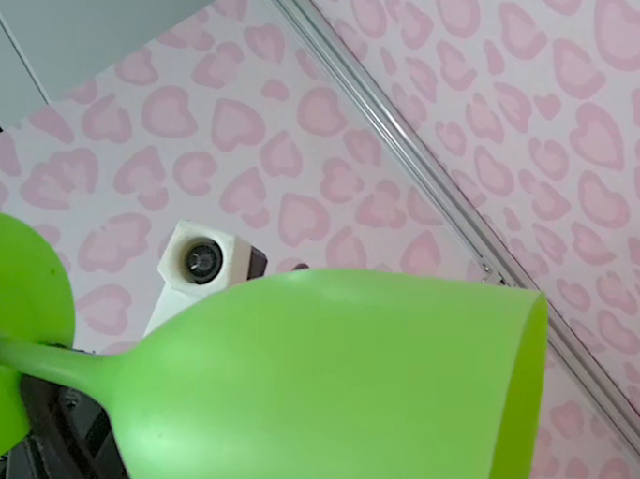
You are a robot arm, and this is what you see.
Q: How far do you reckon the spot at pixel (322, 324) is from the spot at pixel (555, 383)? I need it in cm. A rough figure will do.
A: Somewhere around 83 centimetres.
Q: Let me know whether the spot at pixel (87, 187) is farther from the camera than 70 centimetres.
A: Yes
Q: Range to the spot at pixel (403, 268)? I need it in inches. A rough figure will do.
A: Close to 35 inches.
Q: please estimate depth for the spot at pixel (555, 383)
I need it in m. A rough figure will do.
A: 0.87 metres or so.
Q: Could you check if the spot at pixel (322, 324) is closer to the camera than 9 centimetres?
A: No
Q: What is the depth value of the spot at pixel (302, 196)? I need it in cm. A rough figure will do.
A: The spot at pixel (302, 196) sits about 91 centimetres away.
